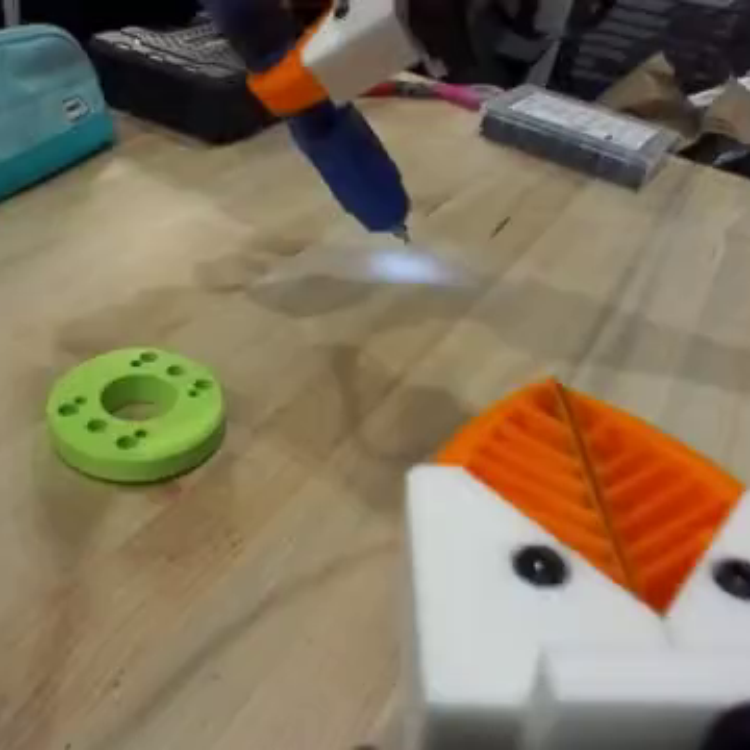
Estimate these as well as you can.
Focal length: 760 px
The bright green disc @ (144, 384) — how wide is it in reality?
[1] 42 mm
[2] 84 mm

[2]

